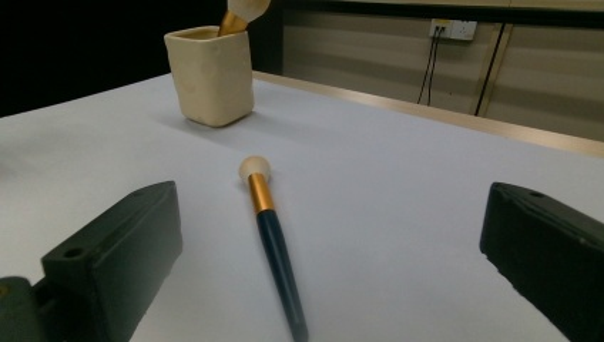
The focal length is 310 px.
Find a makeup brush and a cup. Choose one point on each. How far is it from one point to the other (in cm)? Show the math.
Makeup brush: pixel (234, 17), depth ~ 36.3 cm
Cup: pixel (208, 59), depth ~ 34.6 cm
Difference in the image plane ~ 6.0 cm
Depth difference = 36.3 - 34.6 = 1.7 cm
Distance = sqrt(difference in the image plane**2 + depth difference**2) = sqrt(6.0**2 + 1.7**2) = 6.2 cm
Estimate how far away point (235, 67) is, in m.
0.377
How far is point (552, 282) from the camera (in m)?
0.065
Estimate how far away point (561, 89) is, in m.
1.180
